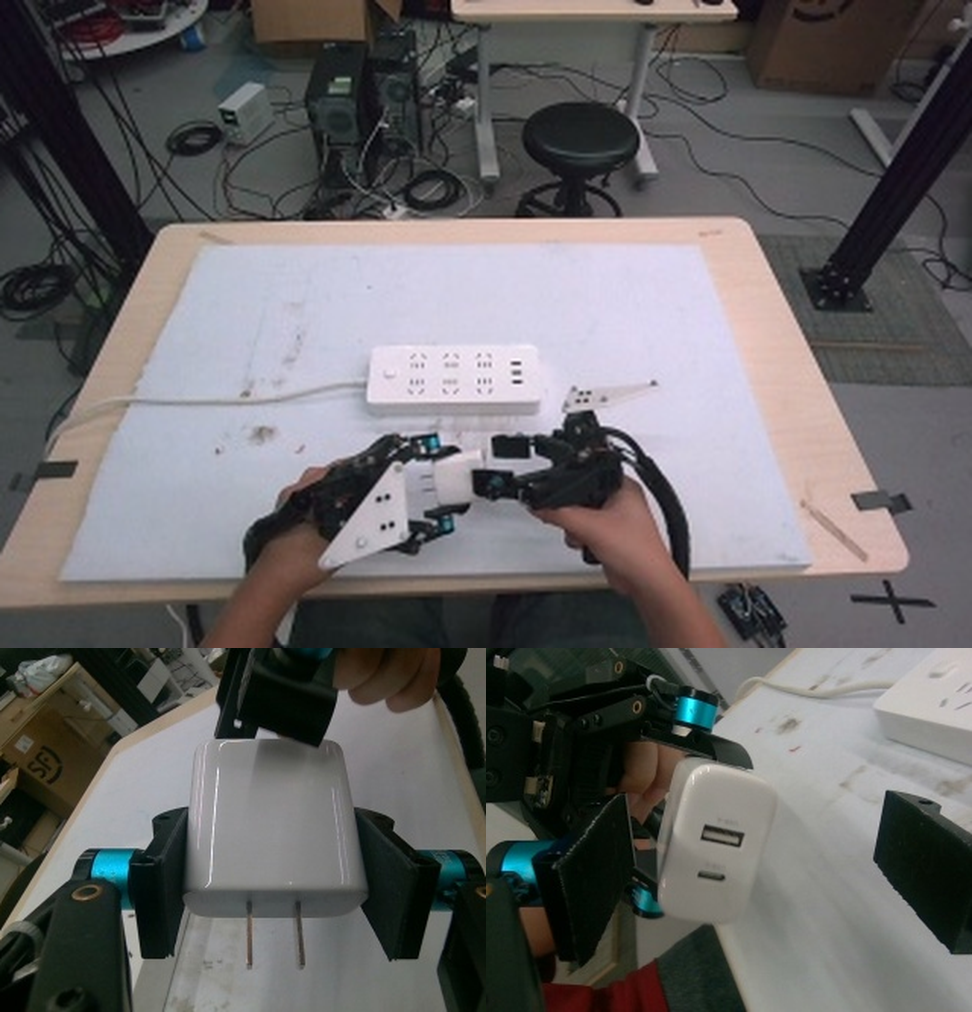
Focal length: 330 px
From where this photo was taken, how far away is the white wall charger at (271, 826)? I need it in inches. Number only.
3.6
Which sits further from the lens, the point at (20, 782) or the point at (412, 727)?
point at (20, 782)
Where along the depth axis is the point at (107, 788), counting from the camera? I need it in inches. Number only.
21.0
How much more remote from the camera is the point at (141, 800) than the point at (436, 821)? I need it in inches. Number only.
9.4
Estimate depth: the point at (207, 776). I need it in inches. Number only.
4.0
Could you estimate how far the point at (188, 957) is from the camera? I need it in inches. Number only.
9.1
